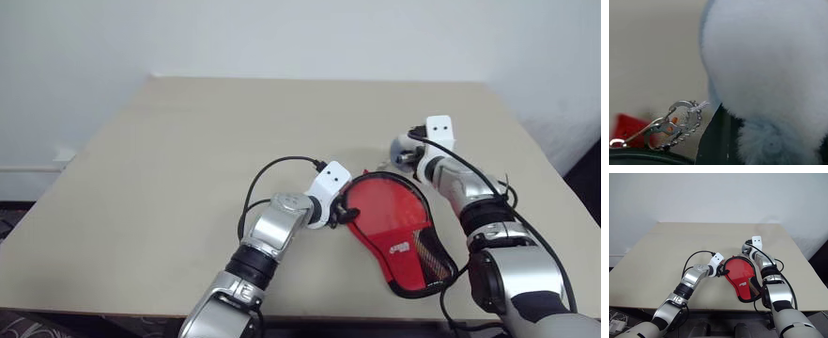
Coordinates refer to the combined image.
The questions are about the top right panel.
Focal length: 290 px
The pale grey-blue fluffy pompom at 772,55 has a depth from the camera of 62 millimetres.
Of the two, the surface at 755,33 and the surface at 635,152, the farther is the surface at 635,152.
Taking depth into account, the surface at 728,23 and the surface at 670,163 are 73 millimetres apart.
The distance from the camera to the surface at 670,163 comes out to 119 millimetres.
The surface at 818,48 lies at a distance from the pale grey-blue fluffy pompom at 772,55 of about 11 millimetres.
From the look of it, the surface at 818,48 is 63 millimetres from the camera.
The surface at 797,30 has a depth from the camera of 63 millimetres.
